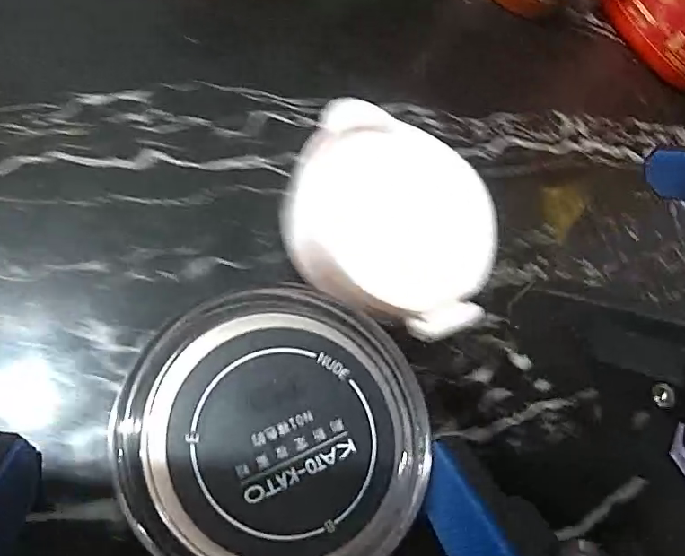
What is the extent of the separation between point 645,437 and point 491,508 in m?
0.147

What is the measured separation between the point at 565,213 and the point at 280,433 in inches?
6.53

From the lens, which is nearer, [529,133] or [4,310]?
[4,310]

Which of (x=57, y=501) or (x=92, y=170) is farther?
(x=92, y=170)

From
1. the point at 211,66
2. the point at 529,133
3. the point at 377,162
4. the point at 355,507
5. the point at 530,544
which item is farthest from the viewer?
the point at 529,133

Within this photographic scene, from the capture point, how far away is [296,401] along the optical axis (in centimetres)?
11.0

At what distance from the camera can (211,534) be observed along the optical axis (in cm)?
9.8

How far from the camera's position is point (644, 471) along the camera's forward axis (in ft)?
0.631

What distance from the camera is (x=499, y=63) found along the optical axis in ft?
0.798

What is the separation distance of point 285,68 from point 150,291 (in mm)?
96

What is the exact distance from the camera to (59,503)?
11.0cm

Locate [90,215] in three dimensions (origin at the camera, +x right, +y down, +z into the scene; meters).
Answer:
(-0.068, -0.017, 0.138)

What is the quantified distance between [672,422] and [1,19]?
0.311 meters

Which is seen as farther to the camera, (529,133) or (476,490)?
(529,133)

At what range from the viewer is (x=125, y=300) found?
0.134 meters

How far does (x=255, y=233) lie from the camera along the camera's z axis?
0.514ft

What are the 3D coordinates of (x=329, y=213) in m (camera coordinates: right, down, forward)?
(-0.003, -0.015, 0.133)

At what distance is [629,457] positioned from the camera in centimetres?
19.1

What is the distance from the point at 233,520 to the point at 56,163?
0.357 feet

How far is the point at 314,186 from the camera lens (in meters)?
0.137

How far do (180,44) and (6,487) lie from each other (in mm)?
150

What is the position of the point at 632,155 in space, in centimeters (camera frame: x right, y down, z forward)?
(16.1, -6.5, 26.7)

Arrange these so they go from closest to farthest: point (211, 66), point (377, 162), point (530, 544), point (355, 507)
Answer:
point (530, 544), point (355, 507), point (377, 162), point (211, 66)
